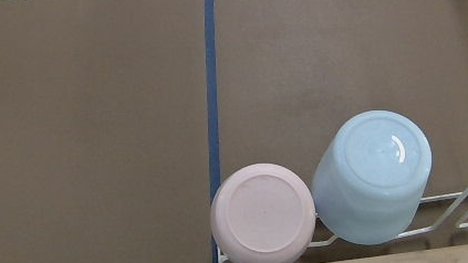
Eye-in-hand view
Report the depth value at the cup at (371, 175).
29.5cm or so.
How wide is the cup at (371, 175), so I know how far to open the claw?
That'd be about 6.2cm.
